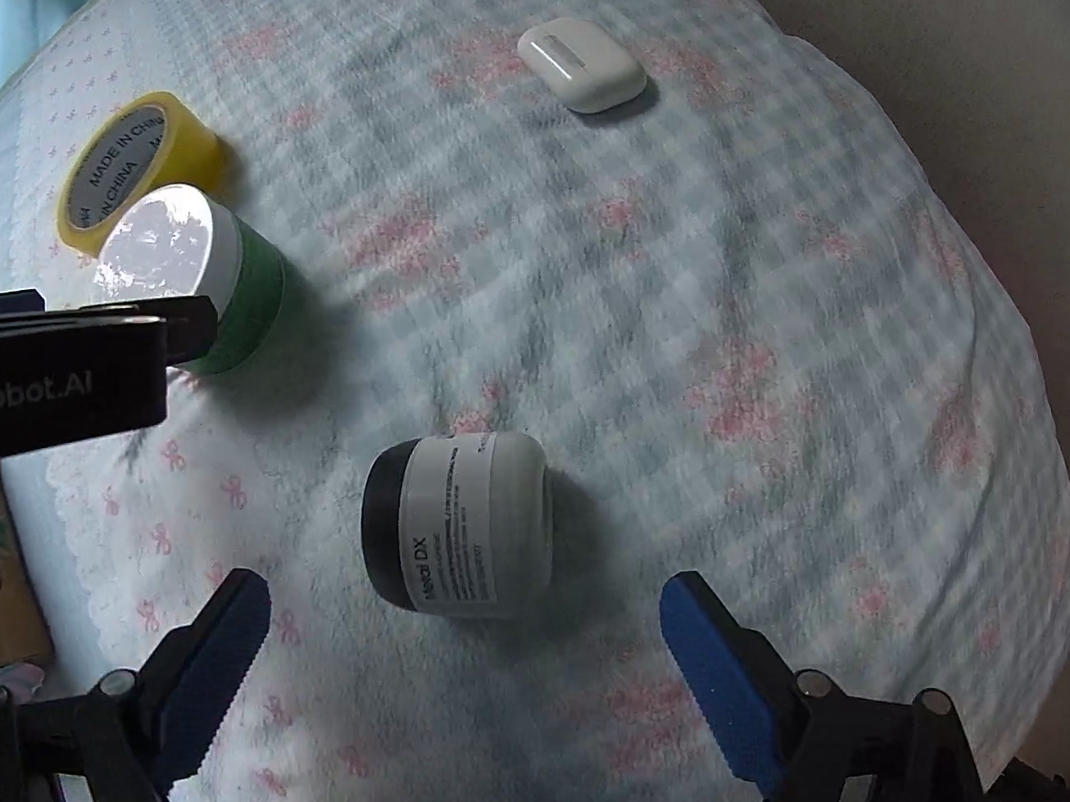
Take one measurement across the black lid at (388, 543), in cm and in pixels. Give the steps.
Actual size ≈ 4.4 cm
Endpoints: (388, 601), (390, 447)
Size in pixels = √((390 - 388)² + (601 - 447)²) = 154 px
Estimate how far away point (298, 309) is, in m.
0.193
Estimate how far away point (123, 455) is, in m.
0.206
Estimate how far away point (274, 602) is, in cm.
18.4
